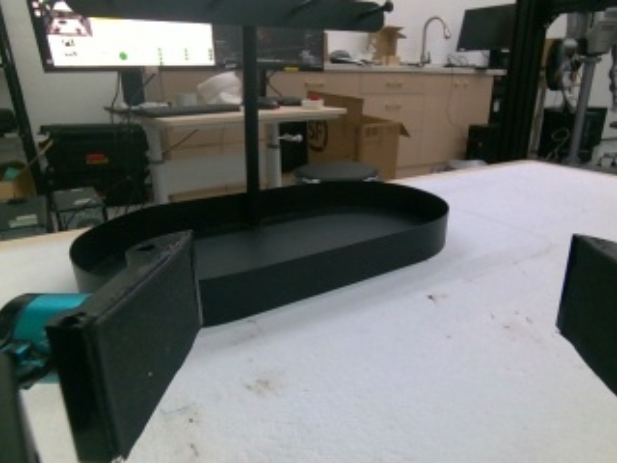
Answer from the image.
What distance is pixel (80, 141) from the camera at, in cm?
249.0 centimetres
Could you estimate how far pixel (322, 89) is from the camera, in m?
2.712 metres
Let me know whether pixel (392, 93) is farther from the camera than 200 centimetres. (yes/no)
yes
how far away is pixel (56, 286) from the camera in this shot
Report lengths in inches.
12.0 inches
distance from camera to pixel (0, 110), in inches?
98.5 inches
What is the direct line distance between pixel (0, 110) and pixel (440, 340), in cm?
301.1 centimetres
